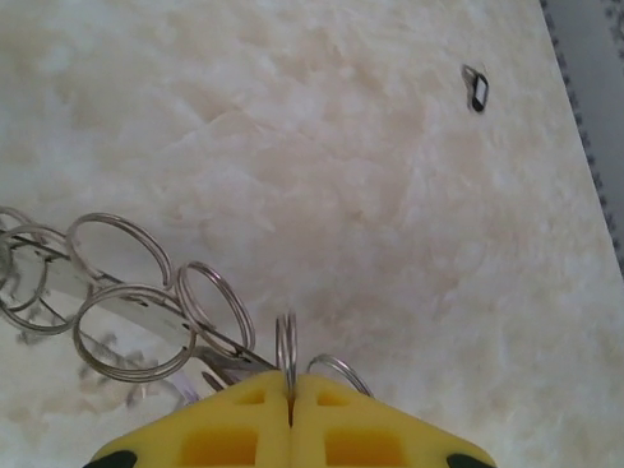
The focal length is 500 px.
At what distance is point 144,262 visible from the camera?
0.312 metres

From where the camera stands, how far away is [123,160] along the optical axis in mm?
317

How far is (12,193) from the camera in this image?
0.278m

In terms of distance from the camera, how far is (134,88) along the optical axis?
1.086 ft

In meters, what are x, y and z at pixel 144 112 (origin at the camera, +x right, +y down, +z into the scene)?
(-0.113, -0.082, 0.332)

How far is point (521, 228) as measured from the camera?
53.1cm

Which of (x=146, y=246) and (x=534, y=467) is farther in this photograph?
(x=534, y=467)

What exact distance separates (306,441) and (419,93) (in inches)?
18.23

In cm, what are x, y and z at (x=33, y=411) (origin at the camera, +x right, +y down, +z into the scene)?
(-15.0, 9.5, 26.4)

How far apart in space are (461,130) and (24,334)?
0.423 metres

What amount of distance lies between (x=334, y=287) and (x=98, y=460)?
32.9cm

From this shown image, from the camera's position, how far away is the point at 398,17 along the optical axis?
496mm

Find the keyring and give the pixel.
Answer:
(130, 314)

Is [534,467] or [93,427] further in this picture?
[534,467]

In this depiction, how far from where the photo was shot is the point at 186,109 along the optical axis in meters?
0.349

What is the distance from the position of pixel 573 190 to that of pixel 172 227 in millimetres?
487

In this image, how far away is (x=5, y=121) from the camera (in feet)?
0.930

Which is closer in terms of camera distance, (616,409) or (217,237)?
(217,237)
